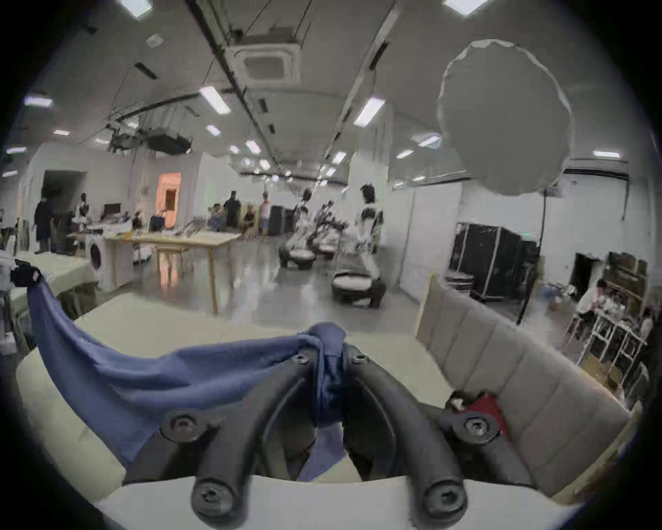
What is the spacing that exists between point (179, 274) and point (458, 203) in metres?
4.296

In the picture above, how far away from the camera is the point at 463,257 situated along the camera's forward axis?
3.614m

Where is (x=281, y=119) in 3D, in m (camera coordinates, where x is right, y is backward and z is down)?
(-1.955, -6.140, -5.695)

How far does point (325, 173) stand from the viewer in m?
7.831

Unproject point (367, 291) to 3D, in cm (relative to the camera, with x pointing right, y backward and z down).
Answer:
(45.2, -237.2, 32.0)

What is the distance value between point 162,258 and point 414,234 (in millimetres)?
4512

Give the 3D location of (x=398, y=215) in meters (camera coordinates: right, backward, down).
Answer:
(1.230, -3.390, -0.924)

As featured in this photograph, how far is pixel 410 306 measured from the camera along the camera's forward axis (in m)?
2.648

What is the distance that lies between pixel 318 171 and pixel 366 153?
10.055 feet

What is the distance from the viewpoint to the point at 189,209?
5.518 metres

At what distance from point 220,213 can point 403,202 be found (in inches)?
217.68

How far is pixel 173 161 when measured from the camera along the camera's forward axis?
498.0 cm

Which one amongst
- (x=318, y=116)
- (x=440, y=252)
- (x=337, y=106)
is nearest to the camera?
(x=440, y=252)

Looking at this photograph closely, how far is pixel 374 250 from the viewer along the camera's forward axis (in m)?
2.520

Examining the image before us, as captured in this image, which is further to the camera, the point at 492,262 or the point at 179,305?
the point at 492,262

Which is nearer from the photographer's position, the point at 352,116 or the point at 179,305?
the point at 179,305

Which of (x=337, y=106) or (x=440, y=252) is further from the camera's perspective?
(x=337, y=106)

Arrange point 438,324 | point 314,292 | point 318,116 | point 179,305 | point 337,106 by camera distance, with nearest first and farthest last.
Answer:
point 438,324 → point 179,305 → point 314,292 → point 337,106 → point 318,116

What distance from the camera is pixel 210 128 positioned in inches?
222.97

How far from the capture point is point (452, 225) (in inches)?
85.49

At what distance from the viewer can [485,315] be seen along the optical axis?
0.556 metres

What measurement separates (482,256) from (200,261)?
18.888 ft

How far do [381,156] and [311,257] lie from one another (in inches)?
157.41
